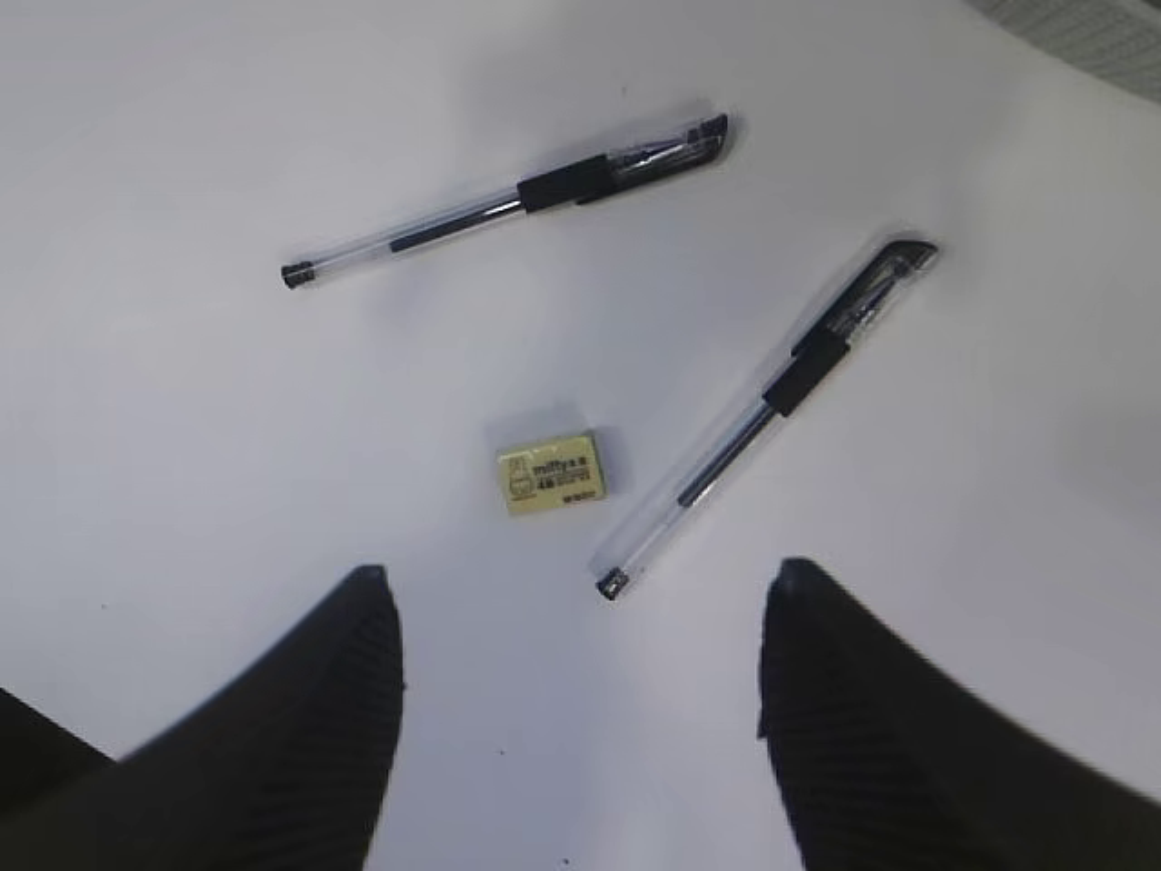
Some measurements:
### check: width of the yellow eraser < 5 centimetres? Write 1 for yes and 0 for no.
1

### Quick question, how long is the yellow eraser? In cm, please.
3.3 centimetres

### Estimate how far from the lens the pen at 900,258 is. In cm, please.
27.5 centimetres

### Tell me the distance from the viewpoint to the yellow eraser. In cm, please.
28.7 centimetres

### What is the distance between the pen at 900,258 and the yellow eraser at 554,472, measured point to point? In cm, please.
12.7 centimetres

